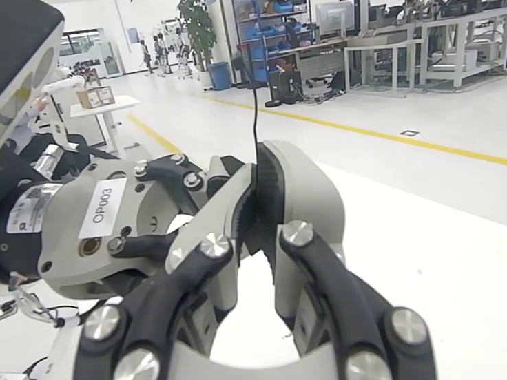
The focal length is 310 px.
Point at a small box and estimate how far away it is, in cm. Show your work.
Pixel: (97, 98)
Endpoints: (79, 100), (112, 95)
Apparent span = sqrt((112 - 79)^2 + (100 - 95)^2) = 33 px
Real span: about 29.4 cm
Depth = focal length * real span / apparent span = 310 * 29.4 / 33 = 276.2 cm
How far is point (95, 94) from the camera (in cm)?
276.3
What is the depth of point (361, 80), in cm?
450.5
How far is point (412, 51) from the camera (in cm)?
378.6
